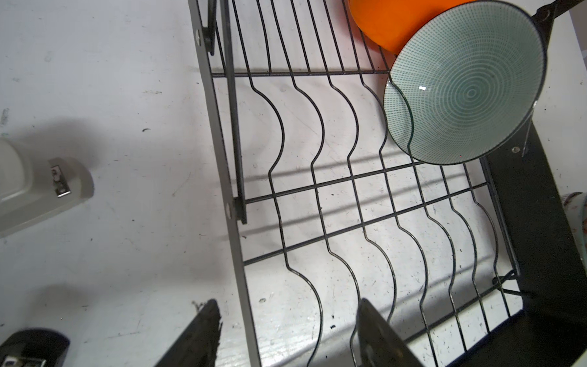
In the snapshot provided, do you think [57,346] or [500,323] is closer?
[57,346]

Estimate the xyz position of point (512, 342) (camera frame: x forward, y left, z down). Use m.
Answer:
(0.202, -0.192, 0.131)

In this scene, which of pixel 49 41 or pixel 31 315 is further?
pixel 49 41

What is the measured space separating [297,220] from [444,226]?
15.9cm

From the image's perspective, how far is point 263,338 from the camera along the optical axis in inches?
6.41

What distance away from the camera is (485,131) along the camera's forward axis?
178 mm

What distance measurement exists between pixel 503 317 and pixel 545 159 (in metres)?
0.15

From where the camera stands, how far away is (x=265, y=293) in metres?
0.17

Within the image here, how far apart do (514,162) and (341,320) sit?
0.22 m

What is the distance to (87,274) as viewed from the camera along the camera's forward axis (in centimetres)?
13.4

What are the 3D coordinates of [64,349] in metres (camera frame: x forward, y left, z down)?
(0.123, 0.131, 0.089)

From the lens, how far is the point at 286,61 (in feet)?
0.65

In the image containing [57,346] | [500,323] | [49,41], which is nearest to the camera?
[57,346]

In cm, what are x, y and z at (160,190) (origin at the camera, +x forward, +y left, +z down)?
(15.6, 9.5, 0.4)

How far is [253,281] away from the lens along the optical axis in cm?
16.6

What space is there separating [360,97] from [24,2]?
26.7cm

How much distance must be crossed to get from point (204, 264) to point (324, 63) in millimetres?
193

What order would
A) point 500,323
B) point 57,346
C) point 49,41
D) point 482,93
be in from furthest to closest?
point 500,323 > point 482,93 > point 49,41 > point 57,346

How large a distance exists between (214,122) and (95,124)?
0.08 meters

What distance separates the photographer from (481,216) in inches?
9.90

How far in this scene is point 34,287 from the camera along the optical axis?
4.90 inches

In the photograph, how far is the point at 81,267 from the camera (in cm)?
13.3

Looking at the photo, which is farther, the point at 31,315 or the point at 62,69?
the point at 62,69
